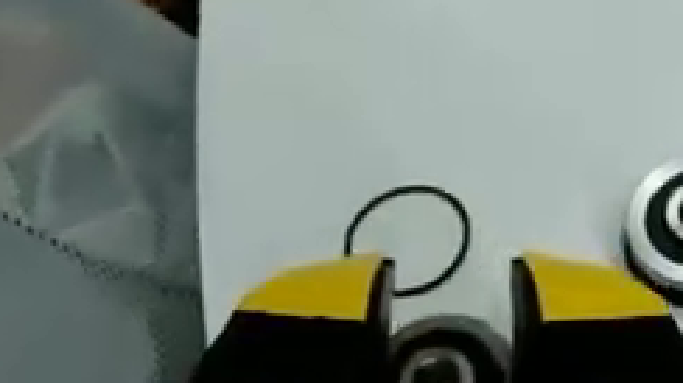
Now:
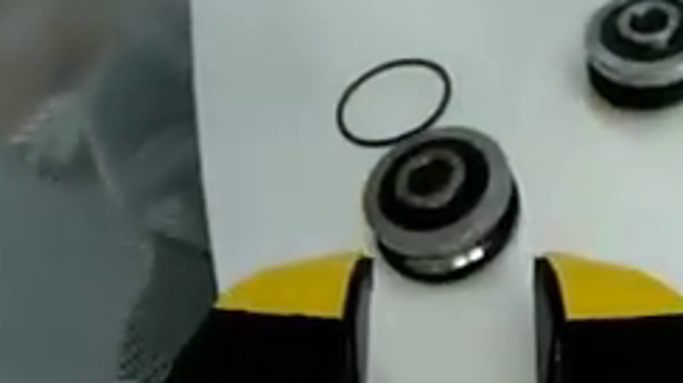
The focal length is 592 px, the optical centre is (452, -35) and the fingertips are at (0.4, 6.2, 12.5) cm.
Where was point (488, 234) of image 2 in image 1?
out of view
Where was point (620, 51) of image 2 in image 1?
[665, 245]
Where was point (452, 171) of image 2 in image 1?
[460, 378]
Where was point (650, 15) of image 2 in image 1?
out of view
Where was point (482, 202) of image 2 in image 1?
out of view
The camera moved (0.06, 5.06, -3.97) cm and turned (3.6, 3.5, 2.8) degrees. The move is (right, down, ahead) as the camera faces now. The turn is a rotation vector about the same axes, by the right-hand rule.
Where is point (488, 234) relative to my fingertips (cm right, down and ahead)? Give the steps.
In image 1: out of view, so can't triangulate
Depth by eye: about 13.7 cm
Right of the camera: about 0.9 cm
Down from the camera: about 6.7 cm
From the fingertips = (right, down, depth) - fingertips = (0.9, 6.7, 13.7) - (0.4, 6.2, 12.5) = (0.5, 0.5, 1.2) cm
Between the fingers? maybe
